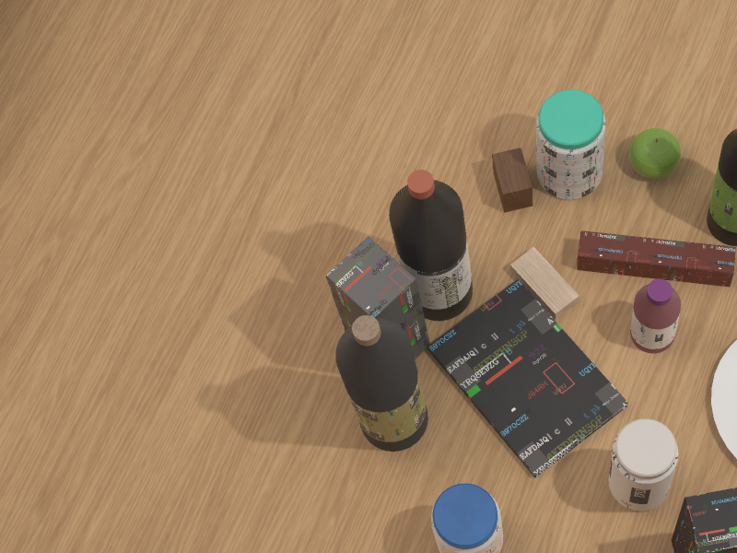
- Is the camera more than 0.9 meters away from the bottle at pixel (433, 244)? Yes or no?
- Yes.
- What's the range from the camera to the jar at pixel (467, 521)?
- 1.67 meters.
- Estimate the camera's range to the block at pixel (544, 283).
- 1.88 meters.
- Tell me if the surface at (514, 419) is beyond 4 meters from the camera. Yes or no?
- No.
